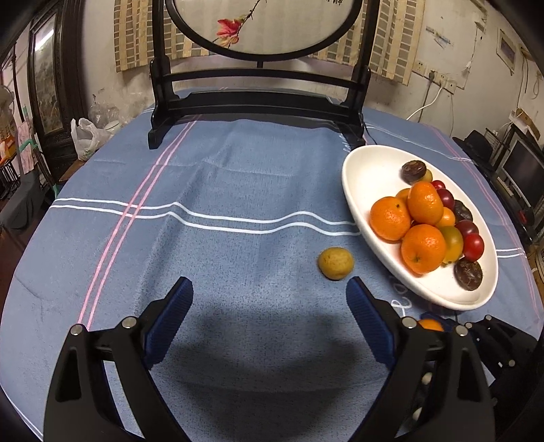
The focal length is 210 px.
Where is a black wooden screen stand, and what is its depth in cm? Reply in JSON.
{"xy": [257, 102], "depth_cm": 30.9}
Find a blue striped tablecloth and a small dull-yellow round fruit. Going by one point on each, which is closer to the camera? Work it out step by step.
Blue striped tablecloth: at (238, 189), depth ≈ 22.5 cm
Small dull-yellow round fruit: at (336, 264), depth ≈ 15.3 cm
Comparison: 15.3 < 22.5
Closer: small dull-yellow round fruit
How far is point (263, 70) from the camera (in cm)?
26.5
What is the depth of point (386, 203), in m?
0.173
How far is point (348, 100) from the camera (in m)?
0.312
